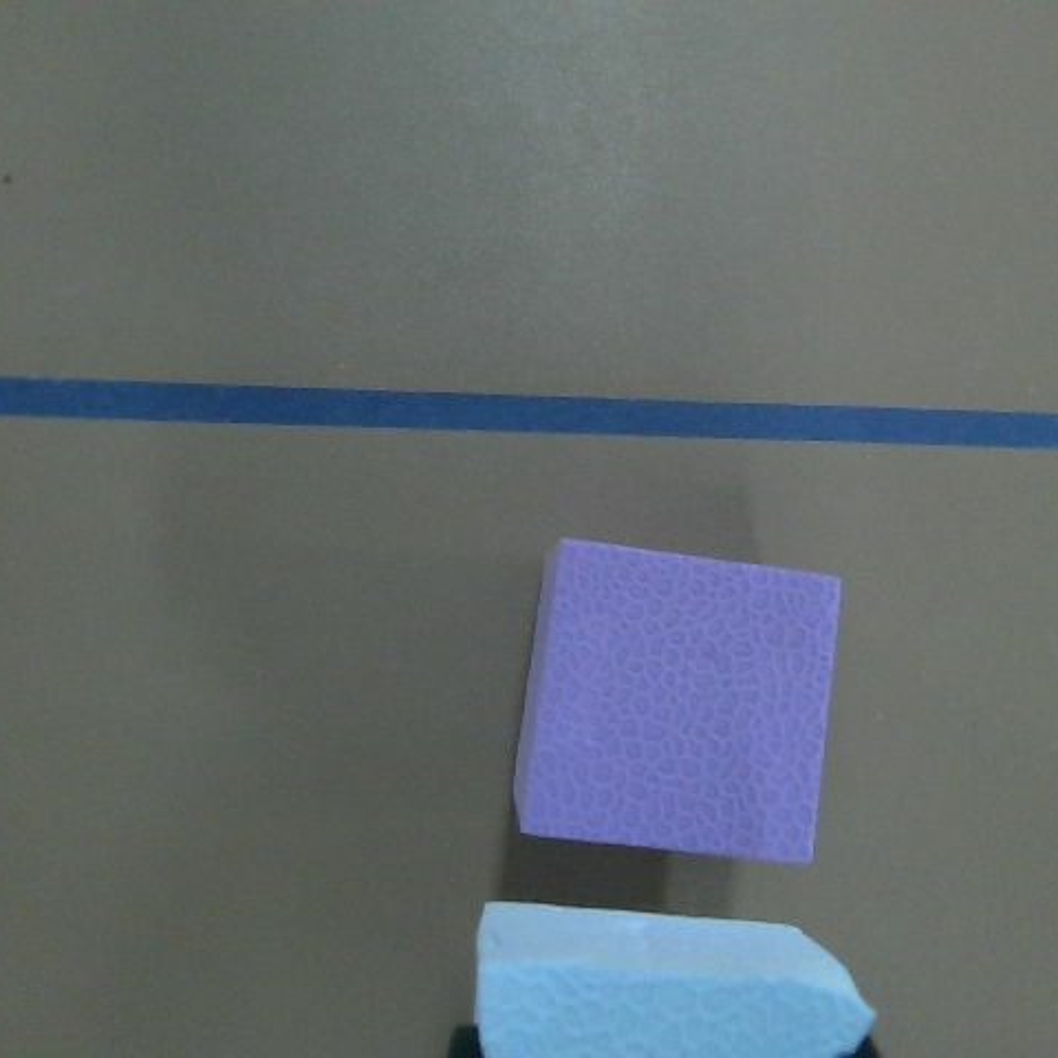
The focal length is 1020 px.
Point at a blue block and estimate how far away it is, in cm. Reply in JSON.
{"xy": [576, 981], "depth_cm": 15.4}
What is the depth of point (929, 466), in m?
0.283
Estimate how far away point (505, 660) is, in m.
0.269
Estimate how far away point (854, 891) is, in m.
0.272
